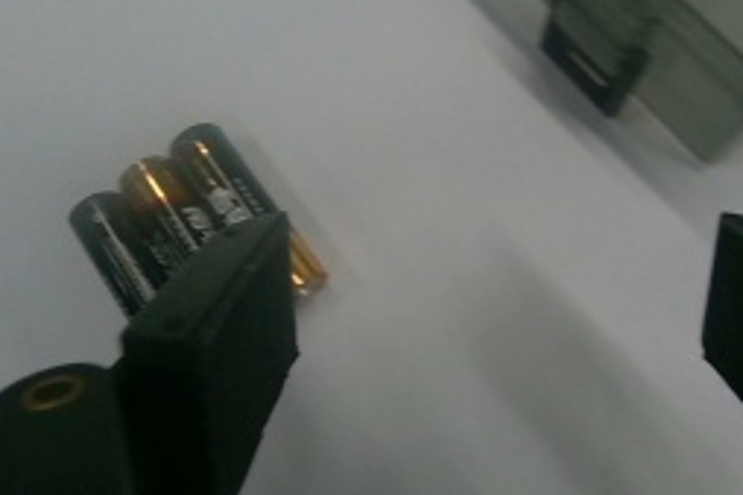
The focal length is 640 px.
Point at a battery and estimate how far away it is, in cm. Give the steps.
Pixel: (103, 224)
Edge pixels: (96, 264), (144, 237)
Size in the image = sqrt((144 - 96)^2 + (264 - 237)^2) = 55 px
Real size ≈ 1.3 cm
Distance from the camera = focal length * real size / size in the image = 640 * 1.3 / 55 = 15.1 cm
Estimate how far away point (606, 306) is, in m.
0.148
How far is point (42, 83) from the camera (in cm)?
17.4
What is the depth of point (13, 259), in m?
0.160
